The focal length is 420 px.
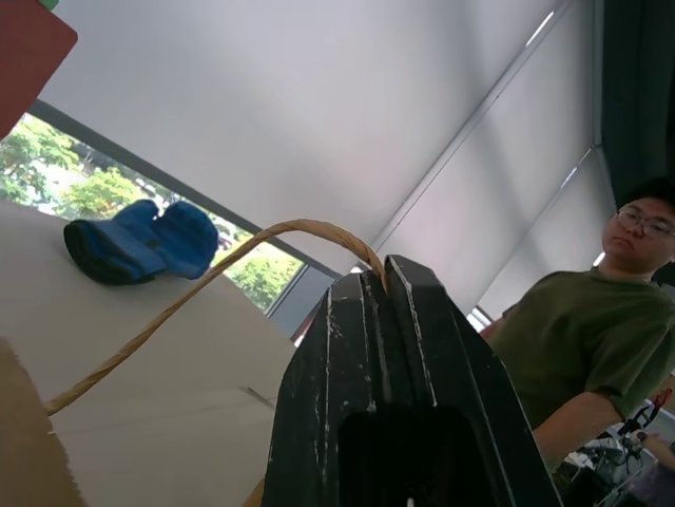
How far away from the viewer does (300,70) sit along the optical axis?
955 mm

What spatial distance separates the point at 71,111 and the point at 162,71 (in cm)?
16.9

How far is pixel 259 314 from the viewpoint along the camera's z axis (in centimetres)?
85.0

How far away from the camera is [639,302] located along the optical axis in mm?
926

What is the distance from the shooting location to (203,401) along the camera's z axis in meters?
0.420

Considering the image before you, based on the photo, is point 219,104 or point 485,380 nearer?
point 485,380

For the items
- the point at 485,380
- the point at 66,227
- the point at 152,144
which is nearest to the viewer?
the point at 485,380

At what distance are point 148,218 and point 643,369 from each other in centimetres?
101.1

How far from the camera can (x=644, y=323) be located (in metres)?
0.897

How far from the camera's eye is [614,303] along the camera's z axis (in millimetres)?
950

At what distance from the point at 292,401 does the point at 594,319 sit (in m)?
1.070

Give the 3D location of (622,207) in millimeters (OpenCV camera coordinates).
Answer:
(690, -114, 1013)

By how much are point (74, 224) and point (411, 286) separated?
53.9cm

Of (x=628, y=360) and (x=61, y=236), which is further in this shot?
(x=628, y=360)

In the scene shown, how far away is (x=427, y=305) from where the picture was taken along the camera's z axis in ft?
0.239

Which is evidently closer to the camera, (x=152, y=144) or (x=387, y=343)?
(x=387, y=343)

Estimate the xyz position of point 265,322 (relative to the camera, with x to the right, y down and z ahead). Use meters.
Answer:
(-0.144, 0.133, 0.813)

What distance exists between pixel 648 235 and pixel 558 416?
463mm

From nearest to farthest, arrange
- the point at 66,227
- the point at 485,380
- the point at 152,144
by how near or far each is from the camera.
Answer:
the point at 485,380, the point at 66,227, the point at 152,144

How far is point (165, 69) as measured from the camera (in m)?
0.743

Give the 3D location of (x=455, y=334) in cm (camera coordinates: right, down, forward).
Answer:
(1.9, 1.3, 6.8)

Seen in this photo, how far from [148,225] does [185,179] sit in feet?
0.979

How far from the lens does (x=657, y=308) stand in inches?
35.57
